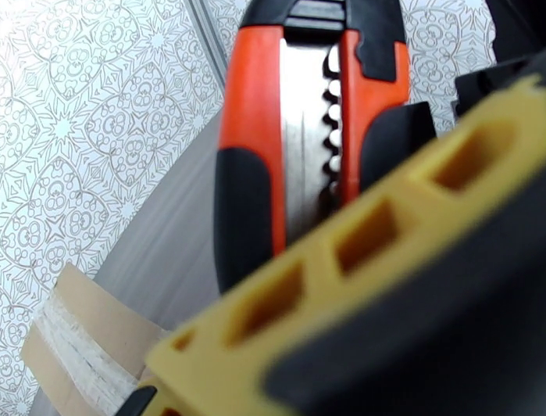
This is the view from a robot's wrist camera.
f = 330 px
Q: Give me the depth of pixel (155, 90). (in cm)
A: 57.2 cm
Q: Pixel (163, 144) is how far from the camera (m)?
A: 0.626 m
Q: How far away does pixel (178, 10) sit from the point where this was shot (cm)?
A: 55.0 cm
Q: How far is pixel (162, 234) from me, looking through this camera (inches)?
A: 20.3 in
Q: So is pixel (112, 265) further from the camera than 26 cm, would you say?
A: yes
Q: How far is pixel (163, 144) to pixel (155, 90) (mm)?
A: 111 mm
